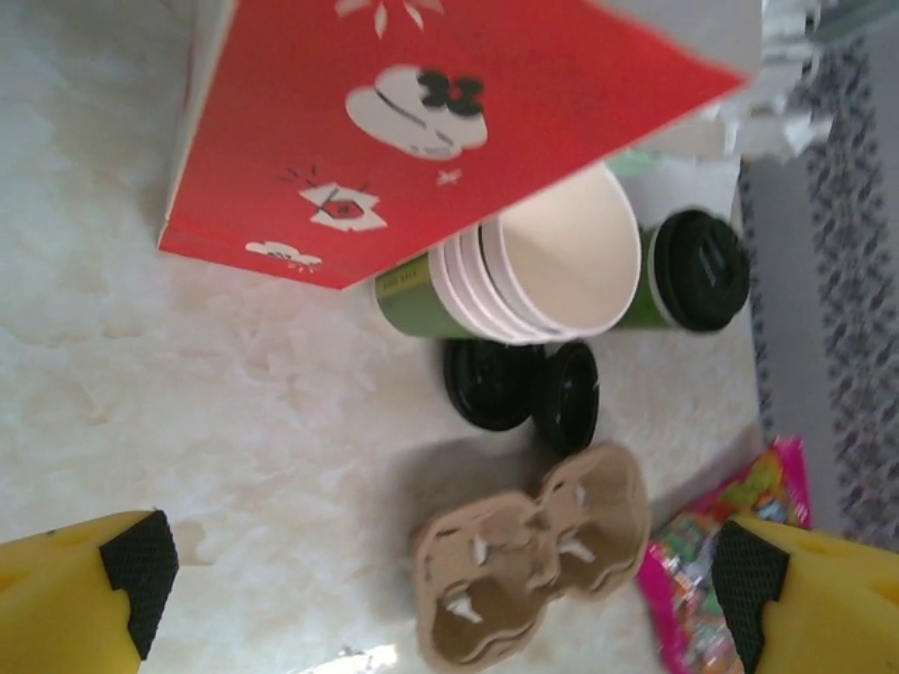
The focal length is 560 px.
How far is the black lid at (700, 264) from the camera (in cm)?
37.5
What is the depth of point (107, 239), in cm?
28.7
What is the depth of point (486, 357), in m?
0.403
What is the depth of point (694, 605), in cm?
45.3
